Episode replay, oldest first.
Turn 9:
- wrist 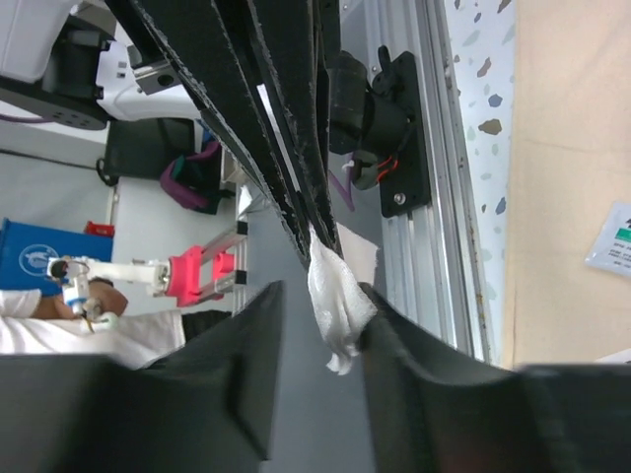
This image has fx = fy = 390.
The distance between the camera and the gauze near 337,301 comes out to 114 millimeters.
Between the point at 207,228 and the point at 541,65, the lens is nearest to the point at 541,65.
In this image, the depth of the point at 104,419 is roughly 36 millimeters.
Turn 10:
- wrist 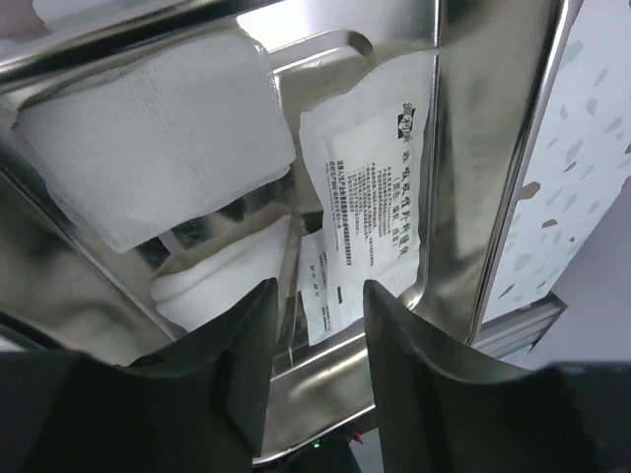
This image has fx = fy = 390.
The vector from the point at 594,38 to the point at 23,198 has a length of 230 millimeters.
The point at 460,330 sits 240 millimeters from the camera.
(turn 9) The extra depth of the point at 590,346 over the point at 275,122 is 168 millimeters.
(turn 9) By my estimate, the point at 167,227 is 2266 millimeters from the camera.
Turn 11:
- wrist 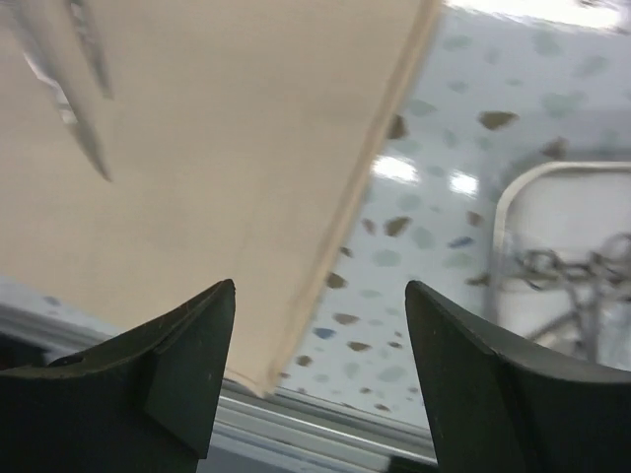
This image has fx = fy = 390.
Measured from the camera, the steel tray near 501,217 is 254 millimeters away.
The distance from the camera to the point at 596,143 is 223 millimeters.
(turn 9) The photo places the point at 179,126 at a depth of 2255 millimeters.
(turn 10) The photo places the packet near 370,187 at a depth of 157 millimeters.
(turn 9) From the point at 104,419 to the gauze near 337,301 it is 82 millimeters.
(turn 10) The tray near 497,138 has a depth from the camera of 135 millimeters.
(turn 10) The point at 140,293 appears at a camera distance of 159 millimeters.
